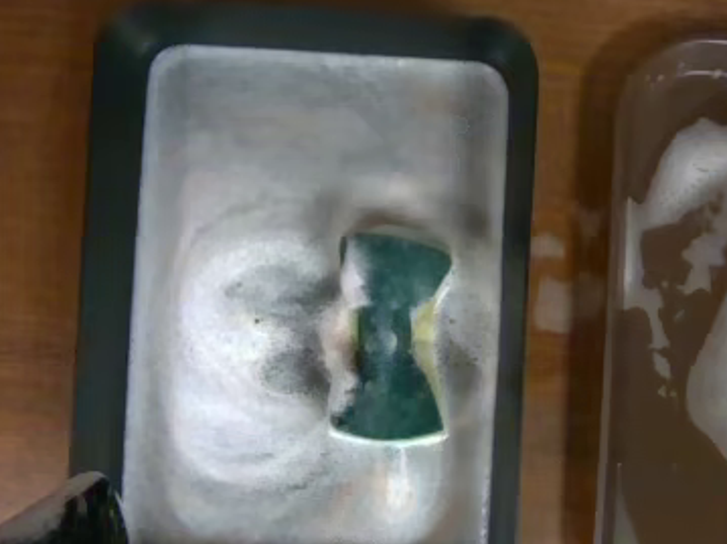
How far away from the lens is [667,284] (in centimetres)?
30.5

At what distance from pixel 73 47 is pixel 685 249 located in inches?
12.29

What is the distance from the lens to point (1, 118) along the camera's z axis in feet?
1.109

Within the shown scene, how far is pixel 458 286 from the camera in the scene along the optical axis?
0.312m

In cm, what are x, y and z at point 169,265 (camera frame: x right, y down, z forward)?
(-9.0, -0.3, 32.4)

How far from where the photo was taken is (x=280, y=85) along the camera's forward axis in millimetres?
322

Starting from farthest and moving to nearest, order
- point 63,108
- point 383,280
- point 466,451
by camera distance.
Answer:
1. point 63,108
2. point 466,451
3. point 383,280

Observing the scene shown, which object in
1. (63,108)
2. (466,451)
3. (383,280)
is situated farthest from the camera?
(63,108)

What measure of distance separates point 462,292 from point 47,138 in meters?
0.212

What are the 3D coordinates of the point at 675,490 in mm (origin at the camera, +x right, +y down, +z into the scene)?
(152, 107, 302)

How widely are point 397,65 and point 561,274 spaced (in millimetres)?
128

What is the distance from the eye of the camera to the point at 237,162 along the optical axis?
323 mm

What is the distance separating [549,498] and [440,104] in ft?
0.651

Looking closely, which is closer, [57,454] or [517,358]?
[517,358]

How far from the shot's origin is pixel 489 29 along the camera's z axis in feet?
0.921

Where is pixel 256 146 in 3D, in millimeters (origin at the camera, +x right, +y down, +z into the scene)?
(-50, -60, 322)

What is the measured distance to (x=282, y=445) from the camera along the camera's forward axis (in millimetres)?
317

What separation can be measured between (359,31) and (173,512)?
0.240m

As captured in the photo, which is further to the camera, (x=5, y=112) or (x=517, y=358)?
(x=5, y=112)

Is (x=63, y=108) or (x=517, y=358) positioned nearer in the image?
(x=517, y=358)

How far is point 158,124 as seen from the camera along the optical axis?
326mm

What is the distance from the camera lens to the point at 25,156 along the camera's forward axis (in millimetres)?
336

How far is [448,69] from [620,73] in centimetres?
8.6
